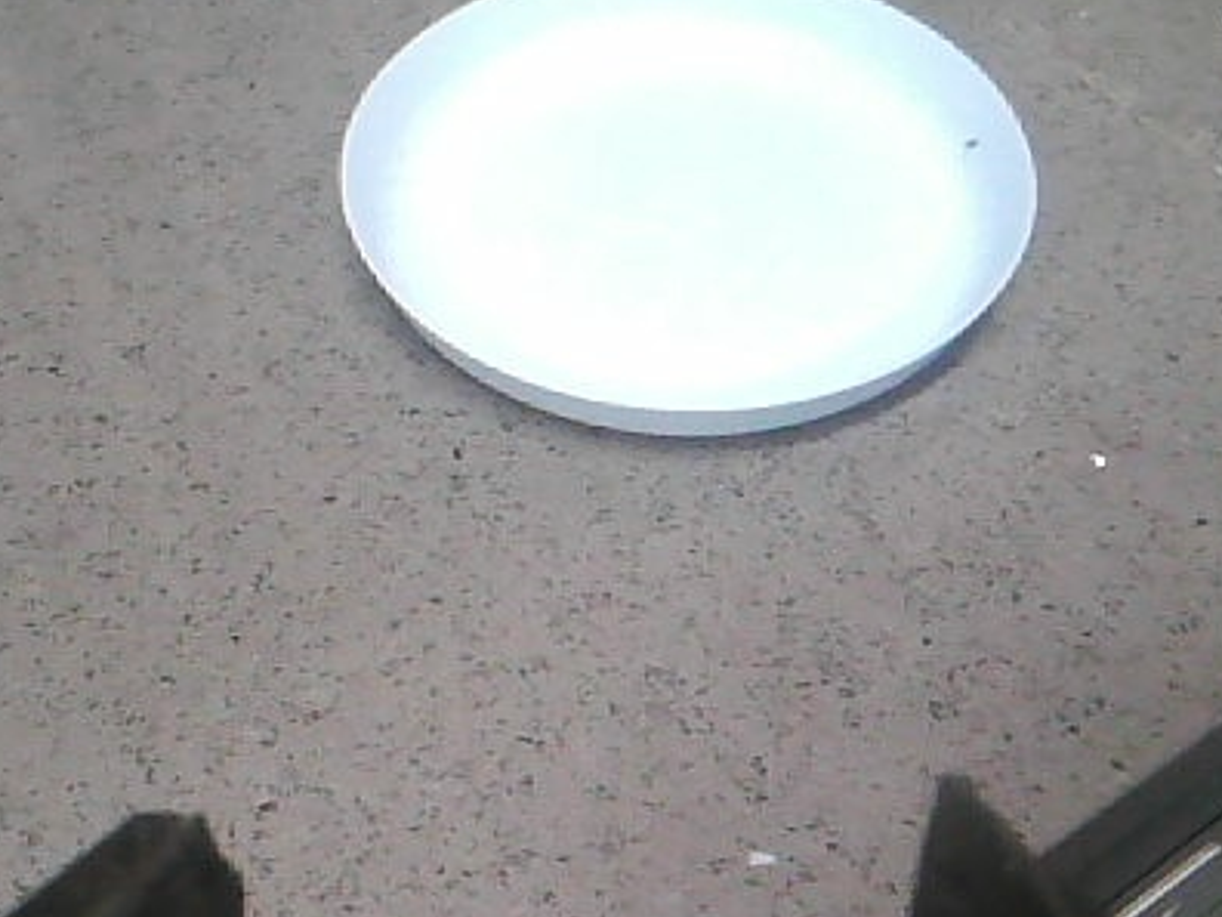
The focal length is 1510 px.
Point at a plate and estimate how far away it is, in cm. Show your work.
Pixel: (698, 199)
Edges: (344, 197), (1035, 197)
Size in pixels = 1035 - 344 = 691 px
Actual size ≈ 18.2 cm
Depth = focal length * actual size / size in pixels = 1510 * 18.2 / 691 = 39.8 cm
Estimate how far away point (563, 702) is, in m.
0.328
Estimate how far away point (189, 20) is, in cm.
47.8
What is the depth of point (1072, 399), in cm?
38.1
